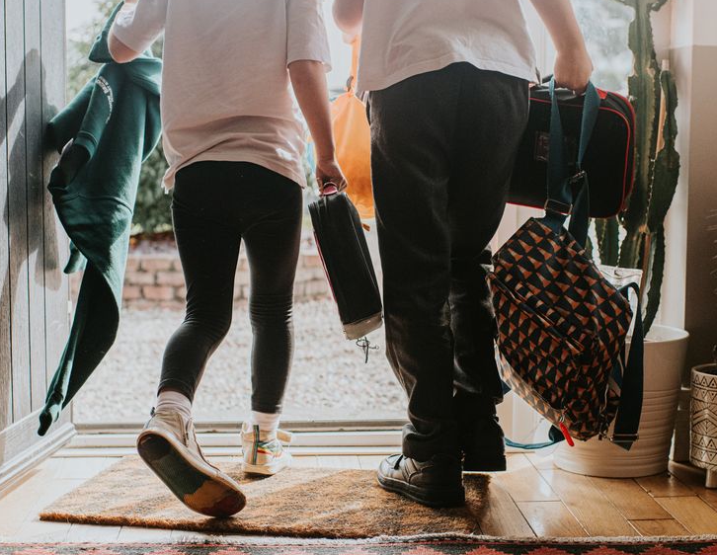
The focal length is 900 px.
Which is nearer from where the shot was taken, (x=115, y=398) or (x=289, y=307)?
(x=289, y=307)

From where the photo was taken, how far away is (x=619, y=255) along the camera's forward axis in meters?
2.23

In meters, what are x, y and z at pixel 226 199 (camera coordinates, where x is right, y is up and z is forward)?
(-0.26, 0.15, 1.79)

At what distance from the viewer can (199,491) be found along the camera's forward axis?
1.66 meters

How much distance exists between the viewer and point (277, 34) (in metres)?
1.80

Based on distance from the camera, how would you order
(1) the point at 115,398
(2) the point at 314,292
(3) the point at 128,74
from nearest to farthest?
(3) the point at 128,74
(1) the point at 115,398
(2) the point at 314,292

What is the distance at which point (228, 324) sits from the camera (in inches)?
73.8

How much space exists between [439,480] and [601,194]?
2.17 ft

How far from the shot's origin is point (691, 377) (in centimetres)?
208

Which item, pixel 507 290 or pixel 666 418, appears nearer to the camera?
pixel 507 290

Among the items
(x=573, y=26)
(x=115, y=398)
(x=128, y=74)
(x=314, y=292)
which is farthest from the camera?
(x=314, y=292)

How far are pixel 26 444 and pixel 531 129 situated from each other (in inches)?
51.3

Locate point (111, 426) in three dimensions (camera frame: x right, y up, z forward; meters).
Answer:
(-0.67, -0.40, 2.45)

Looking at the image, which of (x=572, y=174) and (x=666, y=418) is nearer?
(x=572, y=174)

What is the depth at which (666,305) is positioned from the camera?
2335mm

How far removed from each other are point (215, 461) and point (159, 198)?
2.40 m

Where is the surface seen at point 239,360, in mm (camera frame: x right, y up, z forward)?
(-530, -371, 4021)

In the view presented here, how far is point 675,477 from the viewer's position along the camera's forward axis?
2.12 meters

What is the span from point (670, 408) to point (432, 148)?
0.90 metres

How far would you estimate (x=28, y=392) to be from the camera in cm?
205

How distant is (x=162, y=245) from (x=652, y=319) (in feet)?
10.5

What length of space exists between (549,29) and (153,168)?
2912 mm

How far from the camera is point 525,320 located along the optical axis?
5.62 feet
